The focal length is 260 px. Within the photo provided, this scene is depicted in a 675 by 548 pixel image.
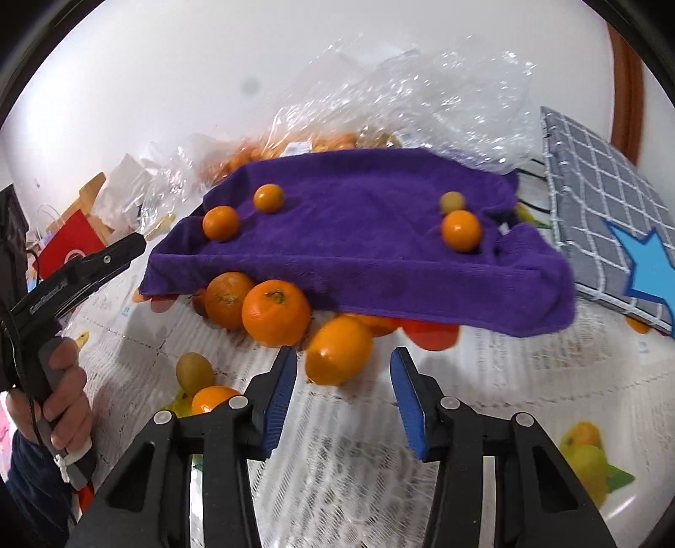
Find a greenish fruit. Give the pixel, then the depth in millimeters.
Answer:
(452, 202), 209 millimeters

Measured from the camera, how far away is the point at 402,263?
14.5 centimetres

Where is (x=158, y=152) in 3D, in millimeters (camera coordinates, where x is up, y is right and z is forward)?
(215, -295, 297)

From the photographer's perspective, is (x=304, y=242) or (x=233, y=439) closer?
(x=233, y=439)

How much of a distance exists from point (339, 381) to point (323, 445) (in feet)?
0.120

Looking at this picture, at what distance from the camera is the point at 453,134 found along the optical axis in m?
0.260

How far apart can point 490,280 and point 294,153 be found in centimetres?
35.4

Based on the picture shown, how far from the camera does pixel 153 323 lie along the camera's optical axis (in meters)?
0.197

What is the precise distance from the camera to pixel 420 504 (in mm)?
86

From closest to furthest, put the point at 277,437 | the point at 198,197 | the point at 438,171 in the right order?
the point at 277,437, the point at 438,171, the point at 198,197

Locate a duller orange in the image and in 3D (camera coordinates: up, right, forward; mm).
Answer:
[228, 300], at (-9, -77, 162)

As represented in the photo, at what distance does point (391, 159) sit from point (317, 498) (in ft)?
1.060

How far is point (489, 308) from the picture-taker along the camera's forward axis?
0.449 ft

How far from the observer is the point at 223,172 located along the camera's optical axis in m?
0.389

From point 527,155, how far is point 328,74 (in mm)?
322

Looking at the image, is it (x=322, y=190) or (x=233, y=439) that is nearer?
(x=233, y=439)

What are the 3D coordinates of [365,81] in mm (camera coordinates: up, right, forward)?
(330, 38, 319)

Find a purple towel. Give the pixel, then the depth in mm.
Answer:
(363,235), 222 mm

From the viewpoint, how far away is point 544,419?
0.097 m

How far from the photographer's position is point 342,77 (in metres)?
0.322
